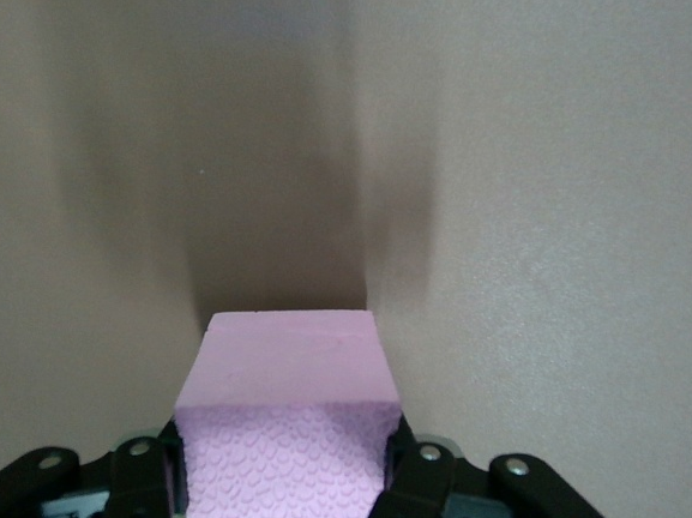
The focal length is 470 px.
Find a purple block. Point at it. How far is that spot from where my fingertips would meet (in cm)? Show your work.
Where the fingertips would meet: at (294, 423), depth ~ 16.4 cm
Purple block: at (289, 403), depth ~ 11.9 cm
Forward = object depth - fingertip depth = 11.9 - 16.4 = -4.5 cm
Right of the fingertips ~ 0.1 cm
Down from the fingertips ~ -2.2 cm
Straight-line distance = sqrt(forward**2 + right**2 + down**2) = sqrt((-4.5)**2 + 0.1**2 + (-2.2)**2) = 5.0 cm
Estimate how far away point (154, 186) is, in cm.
18.4
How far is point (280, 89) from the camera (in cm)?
16.7
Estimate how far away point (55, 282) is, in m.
0.203
